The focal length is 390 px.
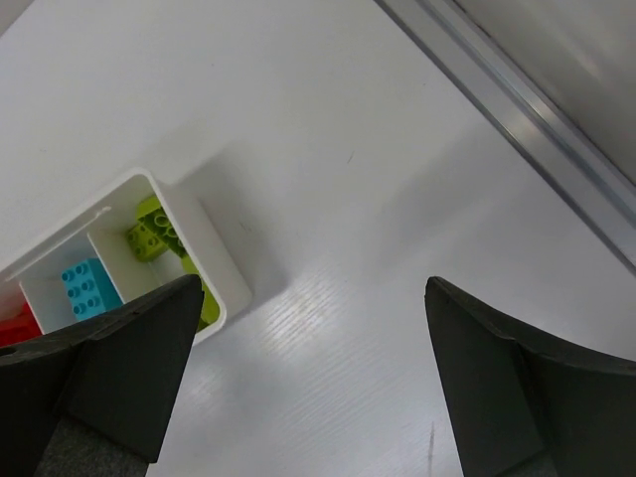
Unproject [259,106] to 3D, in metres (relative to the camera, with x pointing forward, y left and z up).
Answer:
(0.381, 0.066, 0.126)

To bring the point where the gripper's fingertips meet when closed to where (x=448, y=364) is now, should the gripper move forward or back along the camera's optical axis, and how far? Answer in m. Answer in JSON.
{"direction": "back", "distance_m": 0.028}

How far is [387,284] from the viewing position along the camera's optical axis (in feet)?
1.167

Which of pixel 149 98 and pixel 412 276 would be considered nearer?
pixel 412 276

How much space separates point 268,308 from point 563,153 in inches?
11.90

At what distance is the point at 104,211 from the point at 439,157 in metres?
0.292

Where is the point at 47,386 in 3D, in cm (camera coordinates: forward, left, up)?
(6.9, 5.0, -2.7)

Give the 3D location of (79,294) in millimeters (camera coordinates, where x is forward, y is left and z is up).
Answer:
(349, 224, -53)

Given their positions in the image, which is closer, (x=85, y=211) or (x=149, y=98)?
(x=85, y=211)

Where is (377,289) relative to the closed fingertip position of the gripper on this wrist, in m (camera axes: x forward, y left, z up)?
(0.208, -0.052, -0.030)

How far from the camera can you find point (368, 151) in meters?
0.362

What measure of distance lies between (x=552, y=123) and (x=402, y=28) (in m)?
0.161

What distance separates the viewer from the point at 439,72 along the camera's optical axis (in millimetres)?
351

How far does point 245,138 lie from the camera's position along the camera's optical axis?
0.383 metres

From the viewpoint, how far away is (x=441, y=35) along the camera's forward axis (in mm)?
357

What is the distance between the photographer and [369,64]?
1.191 feet

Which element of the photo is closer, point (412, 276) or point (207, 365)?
point (412, 276)

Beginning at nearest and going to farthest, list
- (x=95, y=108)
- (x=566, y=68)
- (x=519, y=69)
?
(x=566, y=68)
(x=519, y=69)
(x=95, y=108)

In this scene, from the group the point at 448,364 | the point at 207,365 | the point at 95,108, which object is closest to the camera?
the point at 448,364

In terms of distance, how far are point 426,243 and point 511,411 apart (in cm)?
27.6

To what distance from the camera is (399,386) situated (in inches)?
13.84

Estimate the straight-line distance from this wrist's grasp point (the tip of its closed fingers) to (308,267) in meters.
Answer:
0.221

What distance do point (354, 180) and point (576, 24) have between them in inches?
7.93

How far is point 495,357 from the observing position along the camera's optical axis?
8.8 centimetres

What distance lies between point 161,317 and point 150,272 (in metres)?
0.292

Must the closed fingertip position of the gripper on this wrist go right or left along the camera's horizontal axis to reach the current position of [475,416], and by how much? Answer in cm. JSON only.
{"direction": "right", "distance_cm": 4.4}

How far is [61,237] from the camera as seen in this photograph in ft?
1.070
